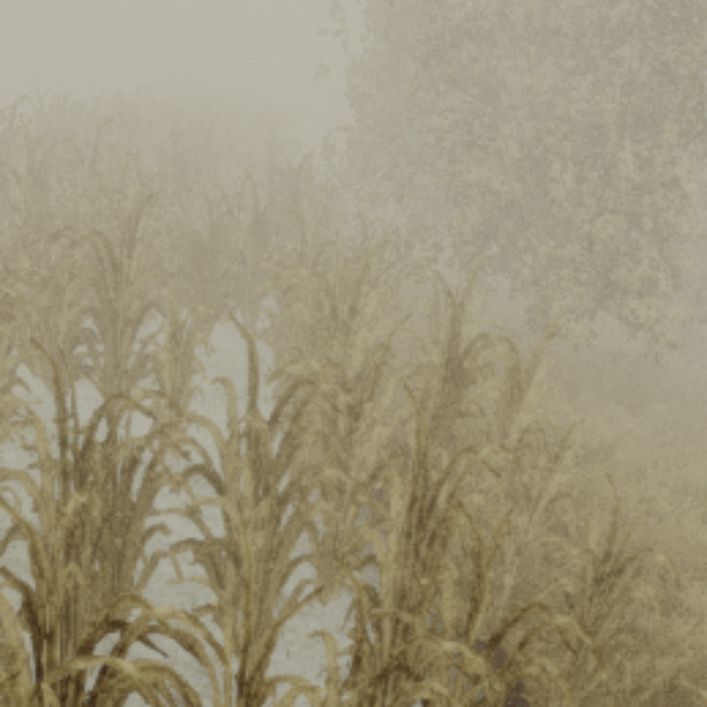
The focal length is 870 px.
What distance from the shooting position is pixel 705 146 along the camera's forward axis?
41.3 feet

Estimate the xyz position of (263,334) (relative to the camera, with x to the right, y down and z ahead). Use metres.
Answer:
(-0.93, -0.11, 9.99)

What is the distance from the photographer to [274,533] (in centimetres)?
474

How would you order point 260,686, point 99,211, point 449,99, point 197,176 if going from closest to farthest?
point 260,686 < point 99,211 < point 449,99 < point 197,176

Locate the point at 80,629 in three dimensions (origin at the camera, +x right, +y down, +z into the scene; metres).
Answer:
(-1.40, 1.45, 4.48)

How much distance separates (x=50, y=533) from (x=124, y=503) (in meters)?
0.57

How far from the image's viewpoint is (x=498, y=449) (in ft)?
13.9

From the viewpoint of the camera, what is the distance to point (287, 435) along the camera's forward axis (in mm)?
5175

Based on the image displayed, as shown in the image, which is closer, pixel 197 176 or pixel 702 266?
pixel 197 176

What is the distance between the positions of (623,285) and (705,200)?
17.6 feet

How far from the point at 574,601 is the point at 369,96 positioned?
15405 mm

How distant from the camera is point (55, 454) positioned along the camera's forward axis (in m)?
7.46

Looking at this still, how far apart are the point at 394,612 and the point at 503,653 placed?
232cm

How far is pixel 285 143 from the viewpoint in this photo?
2262cm

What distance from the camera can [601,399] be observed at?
1158 cm

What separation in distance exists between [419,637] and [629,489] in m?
5.68

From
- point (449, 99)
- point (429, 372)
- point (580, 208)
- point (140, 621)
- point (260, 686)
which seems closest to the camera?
point (260, 686)

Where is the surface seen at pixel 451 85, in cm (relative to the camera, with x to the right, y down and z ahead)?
(150, -365, 1365)

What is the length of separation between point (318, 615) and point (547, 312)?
319 inches

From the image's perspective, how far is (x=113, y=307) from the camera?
26.5ft

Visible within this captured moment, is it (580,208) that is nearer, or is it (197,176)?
(580,208)
